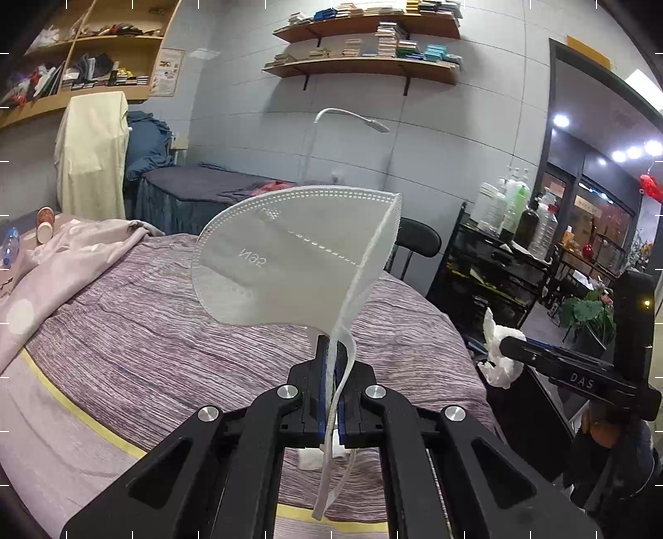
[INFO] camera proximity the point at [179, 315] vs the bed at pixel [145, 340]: The bed at pixel [145, 340].
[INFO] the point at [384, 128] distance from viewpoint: 1.024 meters.
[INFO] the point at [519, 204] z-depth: 0.659 meters.
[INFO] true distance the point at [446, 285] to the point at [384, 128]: 0.773 meters.
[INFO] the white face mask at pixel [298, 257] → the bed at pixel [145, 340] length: 0.282 meters.
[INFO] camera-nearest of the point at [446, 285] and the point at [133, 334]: The point at [133, 334].
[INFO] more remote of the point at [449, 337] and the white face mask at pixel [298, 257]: The point at [449, 337].
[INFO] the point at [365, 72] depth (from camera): 1.074 meters.
